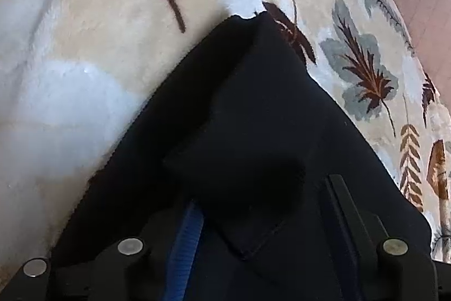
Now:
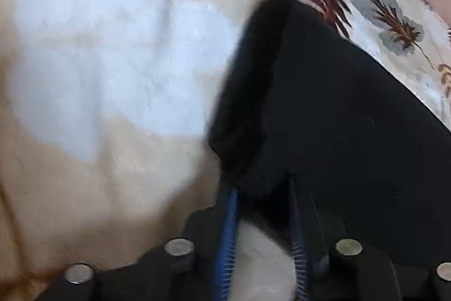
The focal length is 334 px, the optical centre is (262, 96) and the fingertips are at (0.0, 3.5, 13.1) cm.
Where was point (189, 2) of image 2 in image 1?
[57, 62]
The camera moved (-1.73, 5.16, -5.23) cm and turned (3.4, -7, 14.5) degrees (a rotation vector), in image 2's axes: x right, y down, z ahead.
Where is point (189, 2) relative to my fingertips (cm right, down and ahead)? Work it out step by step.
In image 1: (57, 62)
Lens distortion: significant, but it mostly cancels in the depth
Corrected for the turn = (57, 62) rotated by (-3.4, 7, -14.5) degrees = (110, 127)
Shift in y = 127 − 2 = 125 px
Pixels from centre = 127 − 96 = 31 px
Depth = (focal length × move down − pixels from centre × move ahead) ÷ shift = (334 × 5.16 − 31 × (-5.23)) ÷ 125 = (1723.44 − (-162.13)) ÷ 125 = 1885.57 ÷ 125 = 15.1 cm
Right of the camera ≈ -3.4 cm
Down from the camera ≈ -4.4 cm
Offset = (right, down, depth) − fingertips = (-3.4, -4.4, 15.1) − (0.0, 3.5, 13.1) = (-3.4, -7.9, 2.0) cm
Would the fingertips close on that exact spot? no
